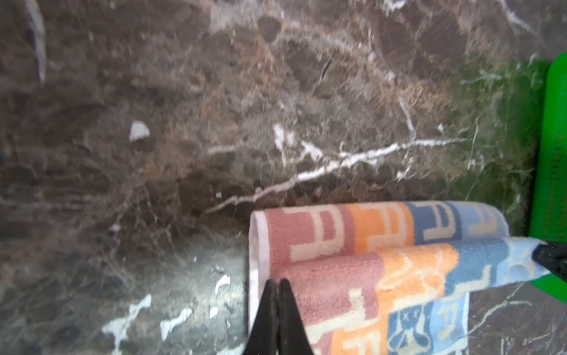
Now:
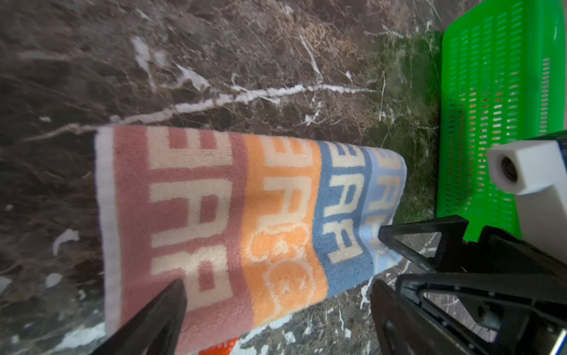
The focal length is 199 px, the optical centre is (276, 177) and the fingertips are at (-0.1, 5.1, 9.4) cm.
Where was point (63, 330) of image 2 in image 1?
[216, 349]
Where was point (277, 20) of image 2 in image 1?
[380, 88]
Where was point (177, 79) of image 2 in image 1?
[300, 153]
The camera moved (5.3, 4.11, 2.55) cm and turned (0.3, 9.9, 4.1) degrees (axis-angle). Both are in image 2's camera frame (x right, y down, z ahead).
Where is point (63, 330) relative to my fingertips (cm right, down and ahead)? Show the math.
Match in image 1: (216, 349)
Lens distortion: small
Without the rotation = (216, 349) rotated by (-0.3, -9.9, -4.1) degrees = (190, 368)
Parallax in x = 190 - 63 = 127 px
Pixels from centre = 190 - 276 = -86 px
Depth = (focal length · move right - pixels from centre · move ahead) / parallax = (199 · 5.3 - (-86) · 2.55) / 127 = (1054.7 - (-219.3)) / 127 = 1274 / 127 = 10.0 cm
Right of the camera ≈ -10.7 cm
Down from the camera ≈ 7.2 cm
Offset = (right, down, depth) - fingertips = (-10.7, 7.2, 10.0) - (-0.1, 5.1, 9.4) = (-10.6, 2.1, 0.6) cm
Between the fingers? no
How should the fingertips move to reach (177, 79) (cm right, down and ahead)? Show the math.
Match in image 1: (300, 153)
Lens distortion: small
Without the rotation = (300, 153) rotated by (-0.3, -9.9, -4.1) degrees = (264, 154)
Parallax in x = 264 - 177 = 87 px
Pixels from centre = 264 - 276 = -12 px
Depth = (focal length · move right - pixels from centre · move ahead) / parallax = (199 · 5.3 - (-12) · 2.55) / 87 = (1054.7 - (-30.6)) / 87 = 1085.3 / 87 = 12.5 cm
Right of the camera ≈ -6.2 cm
Down from the camera ≈ -5.7 cm
Offset = (right, down, depth) - fingertips = (-6.2, -5.7, 12.5) - (-0.1, 5.1, 9.4) = (-6.1, -10.8, 3.1) cm
Between the fingers? no
